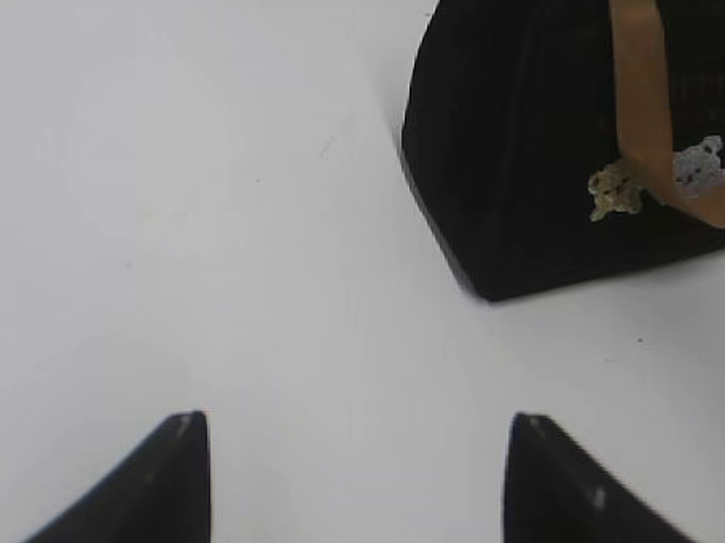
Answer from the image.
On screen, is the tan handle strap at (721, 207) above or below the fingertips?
above
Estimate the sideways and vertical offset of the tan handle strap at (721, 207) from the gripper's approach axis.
right 183 millimetres; down 38 millimetres
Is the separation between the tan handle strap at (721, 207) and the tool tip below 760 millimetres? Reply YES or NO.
YES
